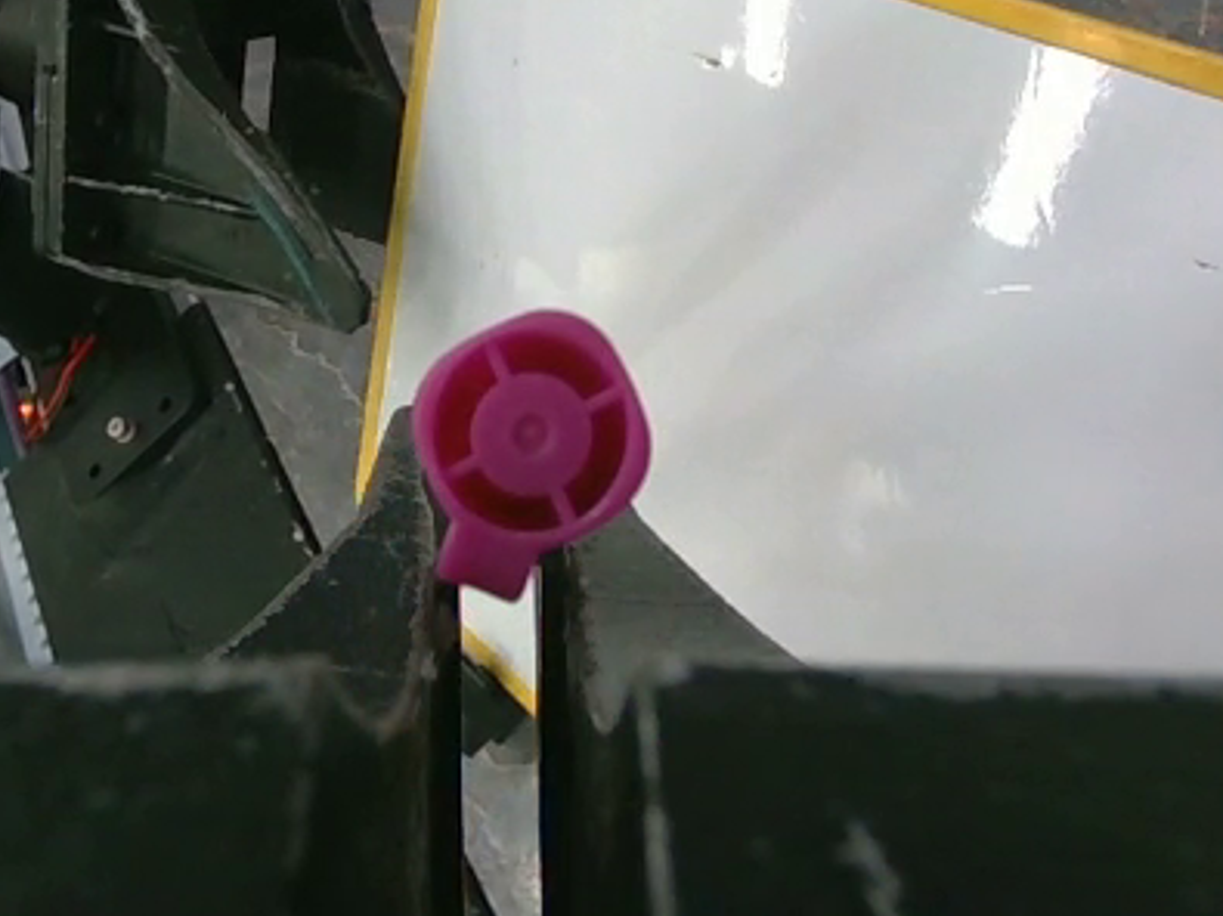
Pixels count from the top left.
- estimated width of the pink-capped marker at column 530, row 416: 17 millimetres
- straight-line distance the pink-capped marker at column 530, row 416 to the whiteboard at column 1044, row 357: 141 millimetres
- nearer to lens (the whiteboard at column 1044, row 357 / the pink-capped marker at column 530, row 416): the pink-capped marker
